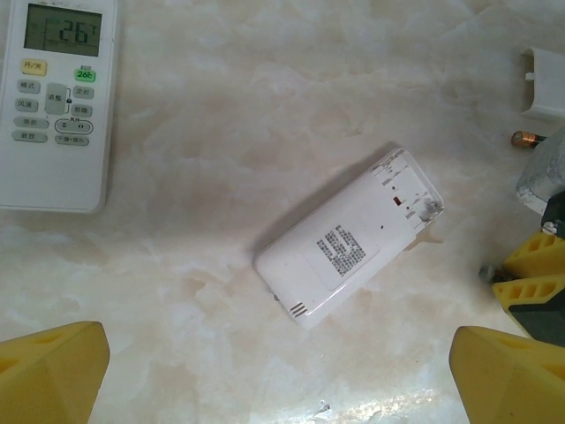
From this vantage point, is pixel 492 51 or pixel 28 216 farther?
pixel 492 51

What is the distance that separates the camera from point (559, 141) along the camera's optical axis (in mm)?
157

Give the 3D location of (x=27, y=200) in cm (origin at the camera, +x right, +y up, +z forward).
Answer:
(-13.0, 0.7, 17.9)

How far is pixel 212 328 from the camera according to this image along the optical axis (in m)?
0.204

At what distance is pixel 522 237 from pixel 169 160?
0.840 ft

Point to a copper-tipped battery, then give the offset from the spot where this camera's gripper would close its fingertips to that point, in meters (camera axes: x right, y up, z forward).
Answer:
(527, 138), offset (0.186, 0.091, 0.163)

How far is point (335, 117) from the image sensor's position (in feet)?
0.777

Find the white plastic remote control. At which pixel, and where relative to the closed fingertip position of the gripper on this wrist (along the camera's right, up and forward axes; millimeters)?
(349, 239), offset (43, 19, 115)

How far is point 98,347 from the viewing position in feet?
0.295

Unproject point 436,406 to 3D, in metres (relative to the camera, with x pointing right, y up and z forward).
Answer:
(0.104, -0.125, 0.224)

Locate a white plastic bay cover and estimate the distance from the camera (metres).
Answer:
(543,84), 0.270 metres

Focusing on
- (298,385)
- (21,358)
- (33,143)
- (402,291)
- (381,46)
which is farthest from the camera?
(381,46)

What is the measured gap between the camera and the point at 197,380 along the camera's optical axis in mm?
198

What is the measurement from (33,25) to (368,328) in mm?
264

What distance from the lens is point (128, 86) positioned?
21.2 cm

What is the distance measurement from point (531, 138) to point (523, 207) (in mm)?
52

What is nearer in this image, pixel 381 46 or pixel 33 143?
pixel 33 143

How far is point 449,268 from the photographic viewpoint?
0.785 ft

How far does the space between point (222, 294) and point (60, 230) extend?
9.8cm

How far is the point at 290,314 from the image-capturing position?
0.664ft
